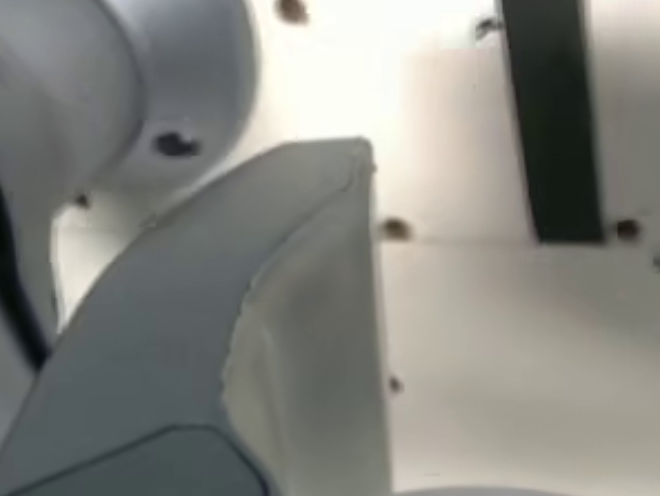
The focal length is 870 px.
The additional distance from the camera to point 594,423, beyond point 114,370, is 19.1 centimeters.
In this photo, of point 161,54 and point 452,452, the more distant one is point 452,452.
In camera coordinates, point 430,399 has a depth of 29.1 centimeters.
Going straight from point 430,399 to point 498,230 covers 7.8 centimeters.
